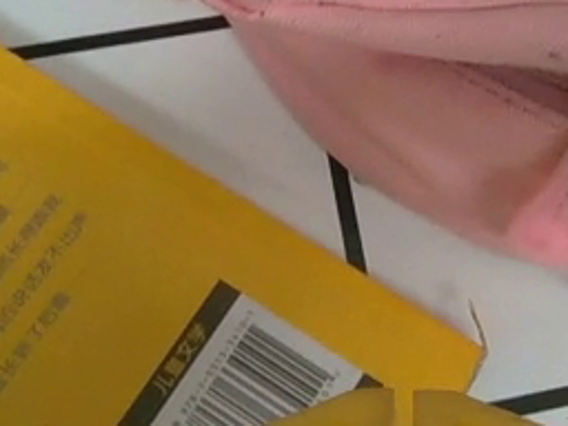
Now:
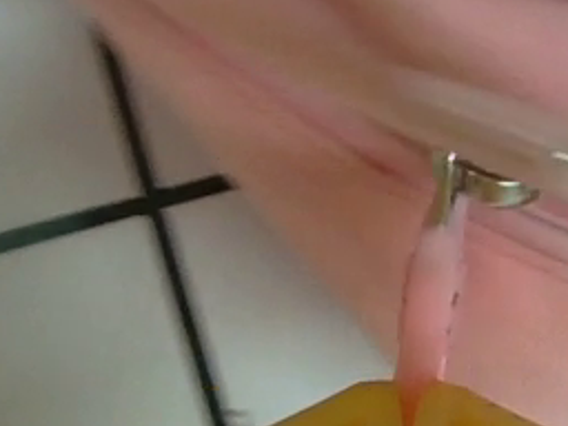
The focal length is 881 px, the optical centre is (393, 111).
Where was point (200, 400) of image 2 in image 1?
[328, 152]
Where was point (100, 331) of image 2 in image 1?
[260, 93]
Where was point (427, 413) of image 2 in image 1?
on the gripper
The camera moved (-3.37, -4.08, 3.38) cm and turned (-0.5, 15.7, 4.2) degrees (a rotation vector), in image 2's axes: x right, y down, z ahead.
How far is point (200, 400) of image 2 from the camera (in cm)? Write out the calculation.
Match in image 1: (328, 152)
Lens distortion: small
Corrected for the turn = (328, 152) rotated by (0.5, -15.7, -4.2) degrees = (77, 161)
Disparity in y = 161 - 400 = -239 px
Pixels from centre = 161 - 111 = 50 px
Depth = (focal length * move down - pixels from centre * move ahead) / disparity = (881 * (-4.08) - 50 * 3.38) / (-239) = (-3594.48 - 169) / (-239) = -3763.48 / (-239) = 15.7 cm
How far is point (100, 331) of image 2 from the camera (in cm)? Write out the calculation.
Match in image 1: (260, 93)
Lens distortion: small
Corrected for the turn = (260, 93) rotated by (0.5, -15.7, -4.2) degrees = (-6, 103)
Disparity in y = 103 - 331 = -228 px
Pixels from centre = 103 - 111 = -8 px
Depth = (focal length * move down - pixels from centre * move ahead) / disparity = (881 * (-4.08) - (-8) * 3.38) / (-228) = (-3594.48 - (-27.04)) / (-228) = -3567.44 / (-228) = 15.6 cm
